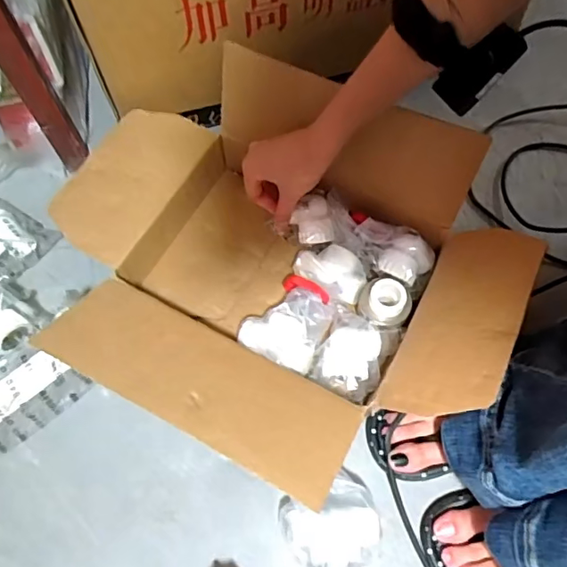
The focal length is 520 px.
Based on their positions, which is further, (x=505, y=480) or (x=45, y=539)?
(x=45, y=539)

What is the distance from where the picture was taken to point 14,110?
22.90 inches

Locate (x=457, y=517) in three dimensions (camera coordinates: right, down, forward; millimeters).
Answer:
(145, 194, 434)

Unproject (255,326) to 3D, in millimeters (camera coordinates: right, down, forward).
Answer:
(-27, 42, 502)

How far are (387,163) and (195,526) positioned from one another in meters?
0.380

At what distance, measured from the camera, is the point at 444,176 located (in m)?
0.491

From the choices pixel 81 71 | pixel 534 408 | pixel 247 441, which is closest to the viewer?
pixel 534 408

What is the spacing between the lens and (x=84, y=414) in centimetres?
49.9

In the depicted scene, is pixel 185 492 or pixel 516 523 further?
pixel 185 492

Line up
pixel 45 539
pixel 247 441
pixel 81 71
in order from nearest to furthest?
1. pixel 247 441
2. pixel 45 539
3. pixel 81 71

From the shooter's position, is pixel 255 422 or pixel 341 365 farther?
pixel 341 365

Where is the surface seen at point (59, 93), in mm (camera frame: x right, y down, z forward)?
(-245, -208, 572)

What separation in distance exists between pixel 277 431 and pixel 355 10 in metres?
0.444

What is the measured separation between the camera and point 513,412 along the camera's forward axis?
0.362 m

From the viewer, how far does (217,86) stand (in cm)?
60.0

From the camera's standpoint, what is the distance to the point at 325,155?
18.24 inches

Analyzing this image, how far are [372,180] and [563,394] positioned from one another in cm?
26.8

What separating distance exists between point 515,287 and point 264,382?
216 mm

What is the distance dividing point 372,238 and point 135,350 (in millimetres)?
255

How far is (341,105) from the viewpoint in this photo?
436 mm

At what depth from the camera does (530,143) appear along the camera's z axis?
0.654 metres

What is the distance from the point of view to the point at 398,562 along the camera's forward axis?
1.476ft

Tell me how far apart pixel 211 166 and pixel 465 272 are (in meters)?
0.292
